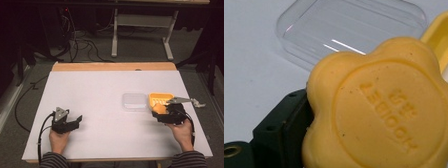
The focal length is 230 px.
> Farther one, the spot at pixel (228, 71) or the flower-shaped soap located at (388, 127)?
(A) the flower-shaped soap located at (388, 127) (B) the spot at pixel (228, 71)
(B) the spot at pixel (228, 71)
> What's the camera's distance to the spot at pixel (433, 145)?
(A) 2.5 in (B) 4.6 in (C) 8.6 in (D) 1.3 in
(A) 2.5 in
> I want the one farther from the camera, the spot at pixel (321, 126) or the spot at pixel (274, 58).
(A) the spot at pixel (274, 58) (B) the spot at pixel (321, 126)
(A) the spot at pixel (274, 58)
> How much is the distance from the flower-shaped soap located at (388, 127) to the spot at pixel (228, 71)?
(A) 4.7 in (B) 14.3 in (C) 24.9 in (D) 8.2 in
(D) 8.2 in
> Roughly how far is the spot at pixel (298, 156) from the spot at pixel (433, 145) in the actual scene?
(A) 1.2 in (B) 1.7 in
(B) 1.7 in
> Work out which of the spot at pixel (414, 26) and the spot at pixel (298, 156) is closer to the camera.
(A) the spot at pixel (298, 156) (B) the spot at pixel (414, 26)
(A) the spot at pixel (298, 156)
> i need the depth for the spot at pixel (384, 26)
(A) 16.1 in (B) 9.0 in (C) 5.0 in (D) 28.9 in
(B) 9.0 in
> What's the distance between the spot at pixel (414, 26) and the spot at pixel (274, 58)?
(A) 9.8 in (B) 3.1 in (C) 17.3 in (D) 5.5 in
(D) 5.5 in
